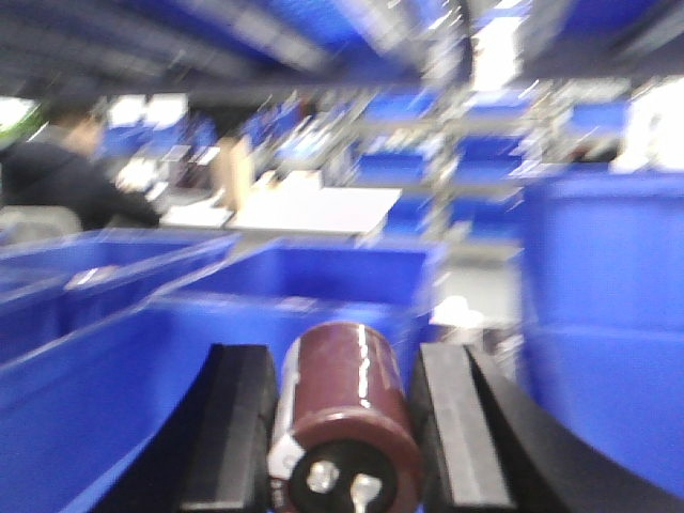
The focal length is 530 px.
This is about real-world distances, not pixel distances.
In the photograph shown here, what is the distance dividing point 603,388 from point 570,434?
1.546 feet

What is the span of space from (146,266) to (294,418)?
79.0 cm

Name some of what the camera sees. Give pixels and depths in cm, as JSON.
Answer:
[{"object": "cylindrical capacitor", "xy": [343, 412], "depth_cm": 10.1}]

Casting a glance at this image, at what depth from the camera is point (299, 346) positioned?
0.135 meters

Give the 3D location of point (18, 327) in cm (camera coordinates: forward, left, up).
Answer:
(60.8, 36.4, -10.2)

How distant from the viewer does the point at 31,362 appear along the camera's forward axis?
45.8cm

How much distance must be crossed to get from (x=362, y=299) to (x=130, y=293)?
16.96 inches

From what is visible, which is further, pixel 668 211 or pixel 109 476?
pixel 109 476

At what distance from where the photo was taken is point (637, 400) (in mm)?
488

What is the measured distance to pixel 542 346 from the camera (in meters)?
0.527

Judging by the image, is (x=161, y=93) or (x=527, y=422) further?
(x=161, y=93)

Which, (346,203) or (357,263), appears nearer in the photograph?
(357,263)

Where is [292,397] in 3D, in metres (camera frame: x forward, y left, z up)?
(0.109, 0.010, -0.033)

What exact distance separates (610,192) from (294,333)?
0.350 m

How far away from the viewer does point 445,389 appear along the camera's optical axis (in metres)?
0.102

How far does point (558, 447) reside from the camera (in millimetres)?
82

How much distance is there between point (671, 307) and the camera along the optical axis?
49.6 centimetres

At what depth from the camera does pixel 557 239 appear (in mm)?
517
